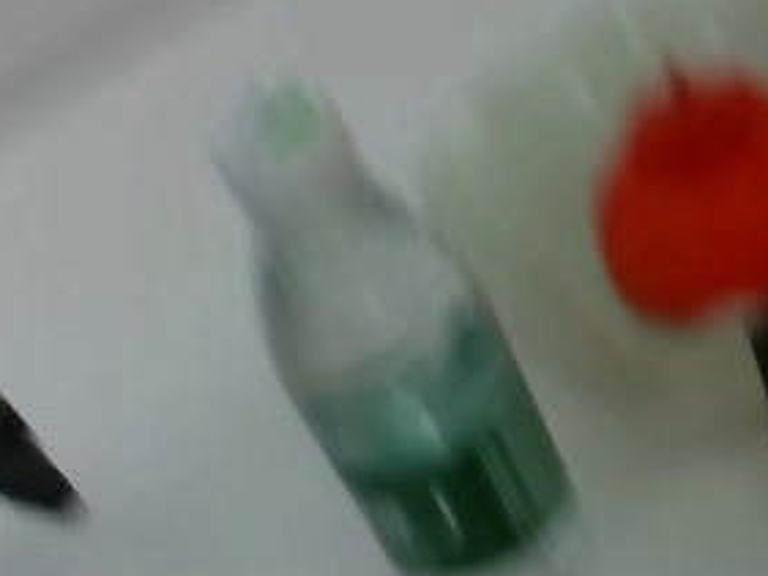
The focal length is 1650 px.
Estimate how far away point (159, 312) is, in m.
0.69
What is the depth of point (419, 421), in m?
0.42
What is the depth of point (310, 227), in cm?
39.7
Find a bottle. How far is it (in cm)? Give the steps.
Position in the image: (403, 402)
Edges: (285, 390), (472, 277)
Size in pixels = √((472 - 285)² + (390 - 277)²) = 218 px
Physical size ≈ 5.7 cm
Distance from the camera = focal length × physical size / size in pixels = 1650 × 5.7 / 218 = 43.1 cm
